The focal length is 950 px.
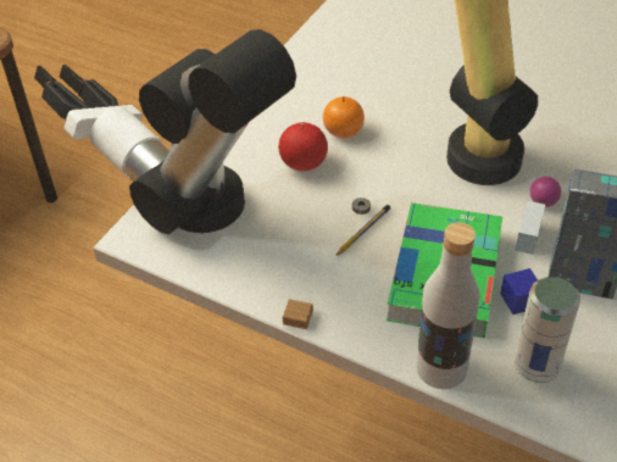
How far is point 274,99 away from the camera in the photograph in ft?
3.489

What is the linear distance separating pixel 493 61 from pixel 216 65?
14.17 inches

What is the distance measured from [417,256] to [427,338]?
0.171m

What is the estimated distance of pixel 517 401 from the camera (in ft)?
3.529

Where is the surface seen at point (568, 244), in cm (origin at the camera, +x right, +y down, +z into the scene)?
(30.9, 1.6, 112.6)

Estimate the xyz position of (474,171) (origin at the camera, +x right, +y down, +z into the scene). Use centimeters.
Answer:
(22.8, -8.2, 129.7)

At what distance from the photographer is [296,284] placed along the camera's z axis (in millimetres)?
1202

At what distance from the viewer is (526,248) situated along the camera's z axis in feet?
4.009

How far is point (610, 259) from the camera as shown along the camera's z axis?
1124 millimetres

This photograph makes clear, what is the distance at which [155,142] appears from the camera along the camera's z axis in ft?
4.144

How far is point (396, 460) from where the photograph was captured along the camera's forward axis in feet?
5.801

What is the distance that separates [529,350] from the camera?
1.055m

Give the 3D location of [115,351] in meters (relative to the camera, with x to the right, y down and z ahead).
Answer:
(-0.399, 0.249, 1.955)

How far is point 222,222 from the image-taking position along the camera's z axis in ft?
4.126

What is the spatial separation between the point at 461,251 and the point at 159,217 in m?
0.451

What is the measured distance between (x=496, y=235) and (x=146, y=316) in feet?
3.327
